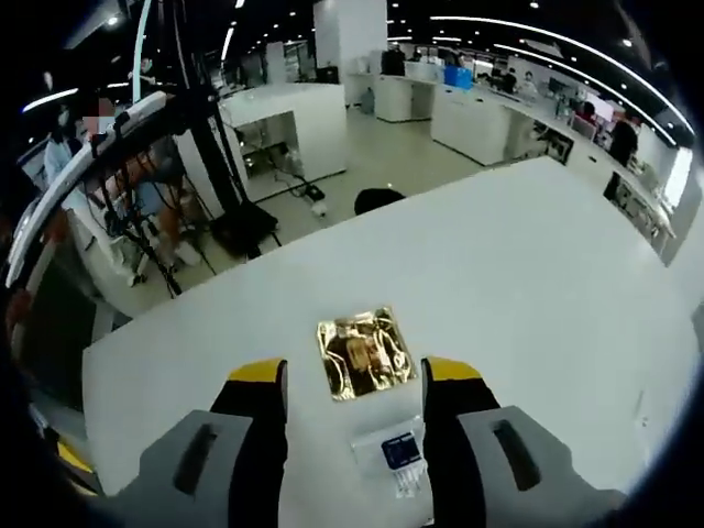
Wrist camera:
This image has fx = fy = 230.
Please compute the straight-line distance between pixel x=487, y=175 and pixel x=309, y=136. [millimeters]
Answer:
1485
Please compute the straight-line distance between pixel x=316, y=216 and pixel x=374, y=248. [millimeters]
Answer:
1319
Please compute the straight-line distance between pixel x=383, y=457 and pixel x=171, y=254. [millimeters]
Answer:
1638
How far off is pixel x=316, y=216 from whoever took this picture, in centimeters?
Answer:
150.1
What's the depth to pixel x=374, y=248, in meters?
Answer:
0.240
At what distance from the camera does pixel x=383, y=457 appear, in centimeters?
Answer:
11.2
